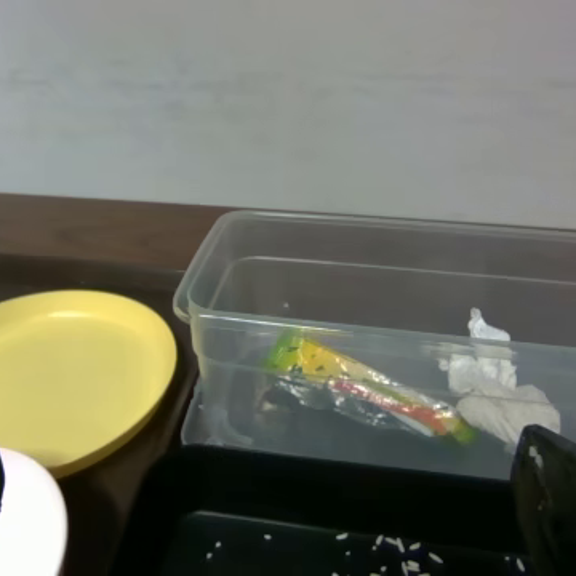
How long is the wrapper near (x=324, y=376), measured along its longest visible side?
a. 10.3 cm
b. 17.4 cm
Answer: a. 10.3 cm
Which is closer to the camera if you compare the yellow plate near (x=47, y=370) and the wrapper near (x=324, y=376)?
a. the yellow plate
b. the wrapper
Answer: b. the wrapper
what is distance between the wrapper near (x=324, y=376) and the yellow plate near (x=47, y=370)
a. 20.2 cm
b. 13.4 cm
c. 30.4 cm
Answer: a. 20.2 cm
